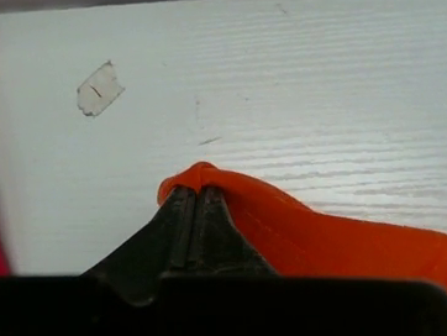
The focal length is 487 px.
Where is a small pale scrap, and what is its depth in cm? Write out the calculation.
Location: (99, 88)
Opposite edges: (79, 108), (117, 74)
Size in the image = sqrt((117 - 79)**2 + (108 - 74)**2) = 51 px
Physical size ~ 2.8 cm
Depth = focal length * physical size / size in the image = 487 * 2.8 / 51 = 26.7 cm
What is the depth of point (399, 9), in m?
0.26
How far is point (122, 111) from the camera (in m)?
0.27
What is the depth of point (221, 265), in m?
0.09
